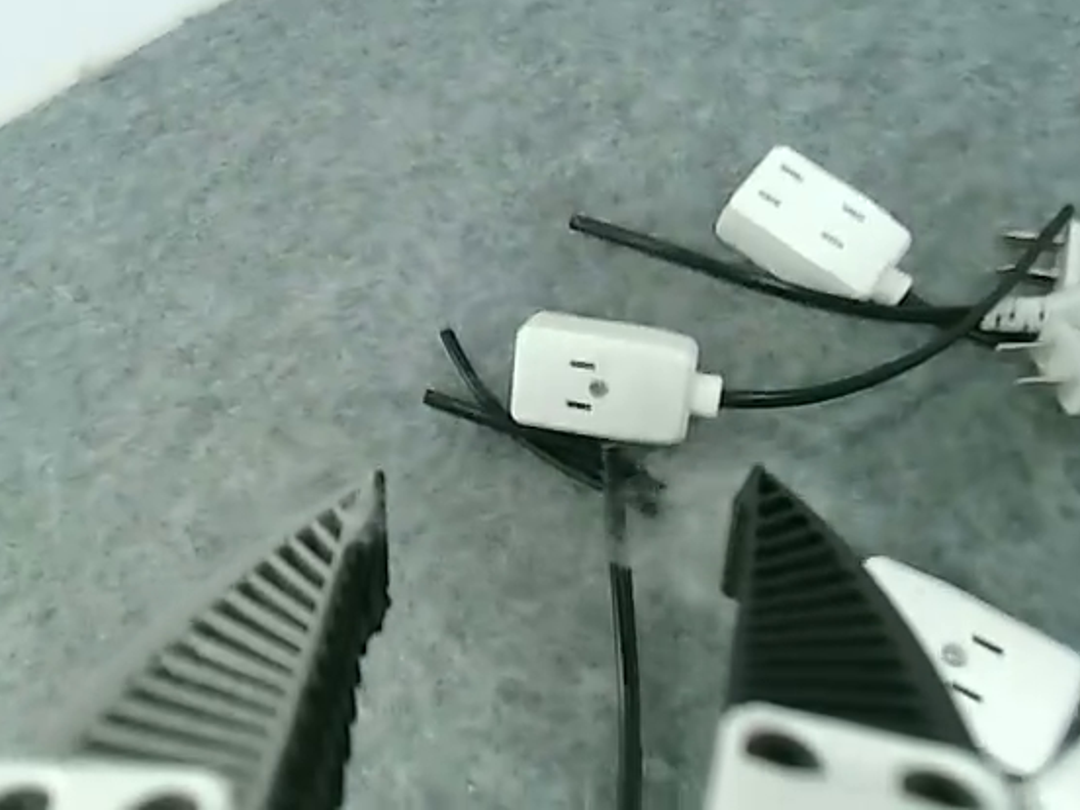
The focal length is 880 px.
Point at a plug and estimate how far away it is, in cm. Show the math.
Position in the image: (793, 218)
Edge pixels: (741, 185), (907, 292)
Size in pixels = sqrt((907 - 741)^2 + (292 - 185)^2) = 197 px
Actual size: about 5.7 cm
Distance from the camera = focal length * actual size / size in pixels = 880 * 5.7 / 197 = 25.5 cm
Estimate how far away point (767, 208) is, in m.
0.260
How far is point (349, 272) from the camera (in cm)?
30.1
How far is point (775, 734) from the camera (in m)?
0.074
